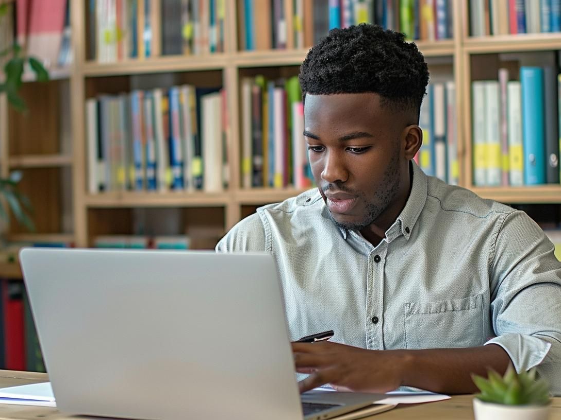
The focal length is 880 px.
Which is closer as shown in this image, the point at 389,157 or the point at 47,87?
the point at 389,157

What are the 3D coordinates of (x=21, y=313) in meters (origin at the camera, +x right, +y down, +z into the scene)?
(-0.92, 0.37, 3.13)

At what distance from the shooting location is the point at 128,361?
3.39 ft

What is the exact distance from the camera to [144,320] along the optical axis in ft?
3.29

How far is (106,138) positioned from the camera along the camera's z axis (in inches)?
114

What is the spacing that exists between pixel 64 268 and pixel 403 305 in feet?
2.04

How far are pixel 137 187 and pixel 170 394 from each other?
189 cm

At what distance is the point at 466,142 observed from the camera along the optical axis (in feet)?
8.15

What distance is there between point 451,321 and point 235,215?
134 cm

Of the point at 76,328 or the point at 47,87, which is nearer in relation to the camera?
the point at 76,328

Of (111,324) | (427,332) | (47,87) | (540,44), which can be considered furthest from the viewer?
(47,87)

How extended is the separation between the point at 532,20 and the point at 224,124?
0.96m

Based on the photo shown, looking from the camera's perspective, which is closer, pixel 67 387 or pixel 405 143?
pixel 67 387

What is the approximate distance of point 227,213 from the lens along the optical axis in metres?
2.72

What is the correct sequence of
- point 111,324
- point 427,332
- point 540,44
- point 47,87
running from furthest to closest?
1. point 47,87
2. point 540,44
3. point 427,332
4. point 111,324

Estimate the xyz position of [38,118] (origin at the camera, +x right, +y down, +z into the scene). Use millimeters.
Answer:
(-883, -334, 3224)

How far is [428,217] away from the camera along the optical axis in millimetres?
1515

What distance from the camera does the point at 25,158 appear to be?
3.09 metres

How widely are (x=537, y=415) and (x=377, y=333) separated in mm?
584

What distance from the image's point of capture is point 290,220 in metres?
1.59

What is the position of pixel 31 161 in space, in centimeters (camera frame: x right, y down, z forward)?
(-86, -17, 305)

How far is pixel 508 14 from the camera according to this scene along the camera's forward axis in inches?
97.6

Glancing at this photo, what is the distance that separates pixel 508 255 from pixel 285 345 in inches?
24.9
